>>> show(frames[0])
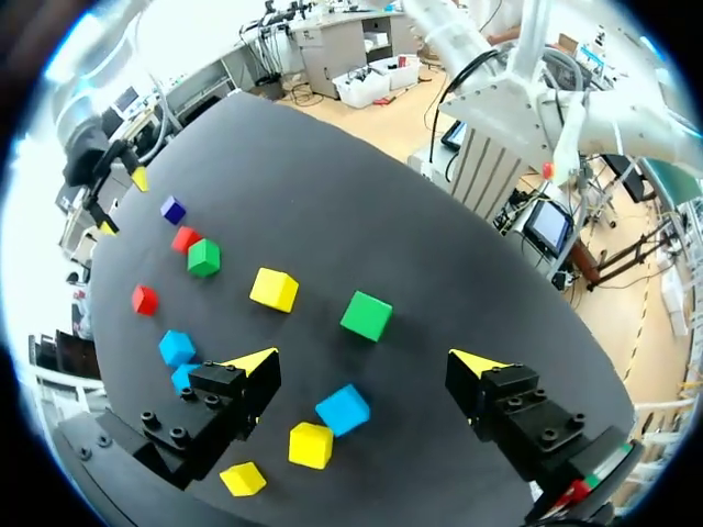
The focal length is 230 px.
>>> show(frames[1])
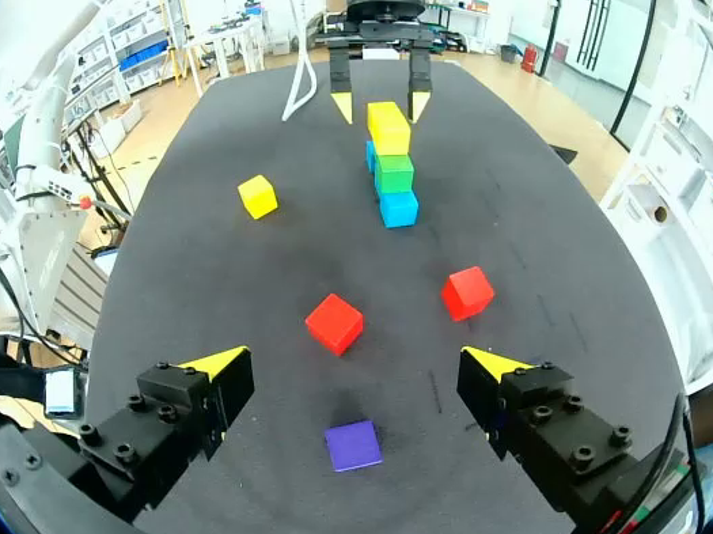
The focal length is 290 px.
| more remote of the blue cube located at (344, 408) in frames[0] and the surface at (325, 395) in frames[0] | the surface at (325, 395) in frames[0] |
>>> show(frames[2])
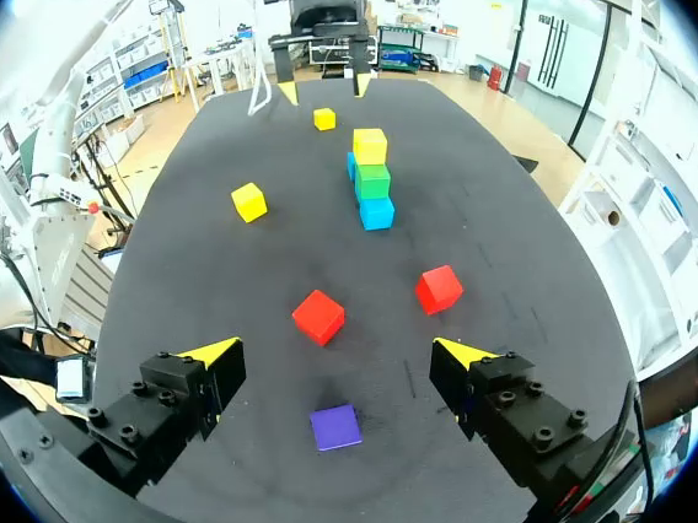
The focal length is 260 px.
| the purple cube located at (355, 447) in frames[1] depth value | 15.2 centimetres |
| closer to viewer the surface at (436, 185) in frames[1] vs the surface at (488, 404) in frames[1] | the surface at (488, 404) in frames[1] |
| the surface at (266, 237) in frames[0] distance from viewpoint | 24.5 centimetres |
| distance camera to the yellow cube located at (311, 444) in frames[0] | 14.0 centimetres |
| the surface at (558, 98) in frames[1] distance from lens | 244.3 centimetres |
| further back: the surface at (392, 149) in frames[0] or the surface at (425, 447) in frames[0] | the surface at (392, 149) in frames[0] |
